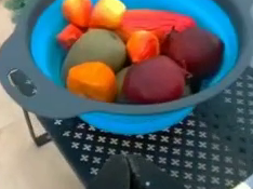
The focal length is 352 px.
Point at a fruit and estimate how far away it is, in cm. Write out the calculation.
Position in the image: (132, 49)
Edges: (127, 50), (157, 39)
Size in pixels = √((157 − 127)² + (50 − 39)²) = 32 px
Actual size ≈ 2.9 cm
Distance = focal length × actual size ÷ size in pixels = 352 × 2.9 ÷ 32 = 31.9 cm
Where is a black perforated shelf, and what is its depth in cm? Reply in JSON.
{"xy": [197, 156], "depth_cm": 30.9}
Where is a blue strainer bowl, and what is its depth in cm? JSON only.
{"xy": [46, 41], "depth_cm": 33.1}
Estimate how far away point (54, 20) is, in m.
0.342
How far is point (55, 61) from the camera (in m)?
0.337
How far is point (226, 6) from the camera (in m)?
0.321
